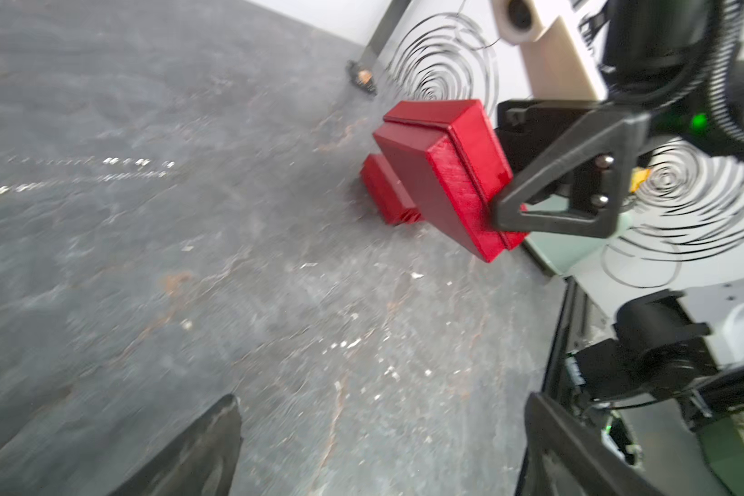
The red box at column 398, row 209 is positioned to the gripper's right.
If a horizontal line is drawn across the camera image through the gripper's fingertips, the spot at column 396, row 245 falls above it.
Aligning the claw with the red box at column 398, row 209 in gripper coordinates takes 2.0 centimeters right and 5.4 centimeters down.
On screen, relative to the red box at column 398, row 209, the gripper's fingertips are lower.
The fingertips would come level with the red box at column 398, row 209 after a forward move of 26.7 centimeters.
